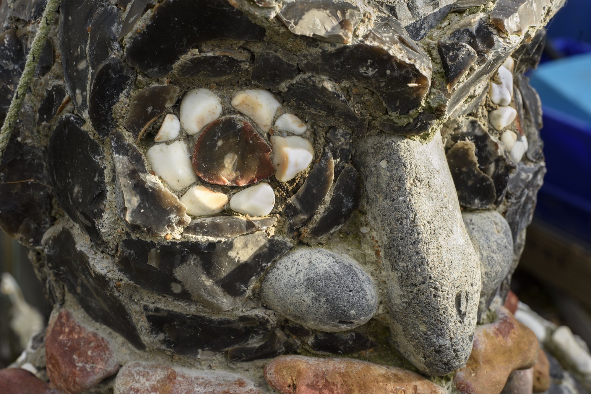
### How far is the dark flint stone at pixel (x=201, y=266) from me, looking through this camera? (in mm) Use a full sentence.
The distance between the camera and the dark flint stone at pixel (x=201, y=266) comes out to 591mm.

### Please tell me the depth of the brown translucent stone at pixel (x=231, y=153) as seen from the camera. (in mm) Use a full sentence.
The z-distance from the camera to the brown translucent stone at pixel (x=231, y=153) is 585mm.

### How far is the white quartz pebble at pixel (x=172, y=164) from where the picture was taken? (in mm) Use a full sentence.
The z-distance from the camera to the white quartz pebble at pixel (x=172, y=164) is 578mm.

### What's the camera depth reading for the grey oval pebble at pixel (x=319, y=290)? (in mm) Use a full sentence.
The range from the camera to the grey oval pebble at pixel (x=319, y=290) is 606mm.

